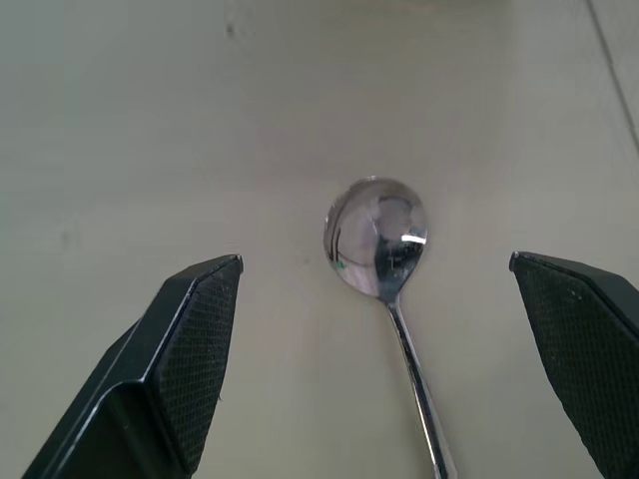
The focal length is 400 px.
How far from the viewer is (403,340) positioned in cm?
15.1

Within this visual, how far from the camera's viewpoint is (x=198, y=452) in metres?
0.07

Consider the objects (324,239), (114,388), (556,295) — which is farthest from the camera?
(324,239)

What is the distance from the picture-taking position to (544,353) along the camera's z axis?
8.8 cm

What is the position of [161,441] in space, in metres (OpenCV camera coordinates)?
(-0.024, 0.032, 0.062)

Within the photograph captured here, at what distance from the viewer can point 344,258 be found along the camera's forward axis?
160 mm

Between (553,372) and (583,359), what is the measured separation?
0.01 m

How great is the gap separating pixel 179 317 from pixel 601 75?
23.9cm

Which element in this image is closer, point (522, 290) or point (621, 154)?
point (522, 290)

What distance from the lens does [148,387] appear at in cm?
5.8

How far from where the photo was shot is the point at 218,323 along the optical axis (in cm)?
8.5

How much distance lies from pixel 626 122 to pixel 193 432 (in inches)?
9.54

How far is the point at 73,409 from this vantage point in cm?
5.5

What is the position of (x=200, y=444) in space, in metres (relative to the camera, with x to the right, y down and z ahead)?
(-0.021, 0.038, 0.072)

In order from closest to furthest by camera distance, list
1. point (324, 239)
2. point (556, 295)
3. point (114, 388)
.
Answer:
point (114, 388), point (556, 295), point (324, 239)

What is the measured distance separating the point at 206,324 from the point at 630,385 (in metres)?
0.07

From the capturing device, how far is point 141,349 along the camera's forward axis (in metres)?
0.06

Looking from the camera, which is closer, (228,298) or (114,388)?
(114,388)

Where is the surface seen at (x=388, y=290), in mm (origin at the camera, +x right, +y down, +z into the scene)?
(30, 21, 158)

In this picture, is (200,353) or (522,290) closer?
(200,353)

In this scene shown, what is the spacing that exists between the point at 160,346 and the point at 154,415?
0.01 metres

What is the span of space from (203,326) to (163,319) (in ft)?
0.03

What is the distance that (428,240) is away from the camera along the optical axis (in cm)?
16.5
